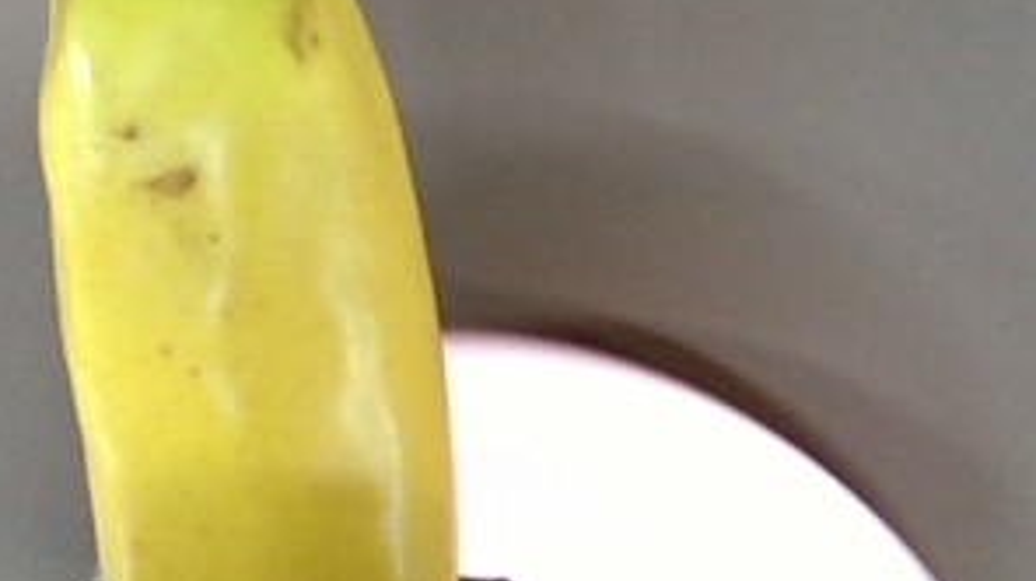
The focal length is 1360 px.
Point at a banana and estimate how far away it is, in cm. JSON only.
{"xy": [246, 309], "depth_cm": 12.8}
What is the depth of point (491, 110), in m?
0.274
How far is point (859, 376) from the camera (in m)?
0.266
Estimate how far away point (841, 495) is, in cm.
25.1
